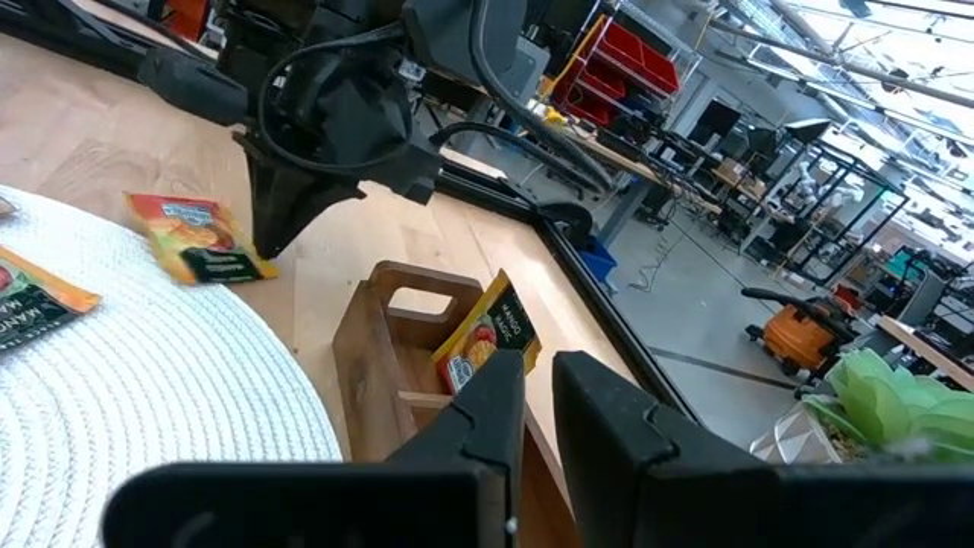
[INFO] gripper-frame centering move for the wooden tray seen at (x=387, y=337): left: 6 centimeters and down: 6 centimeters
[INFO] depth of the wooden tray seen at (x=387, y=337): 25 centimeters
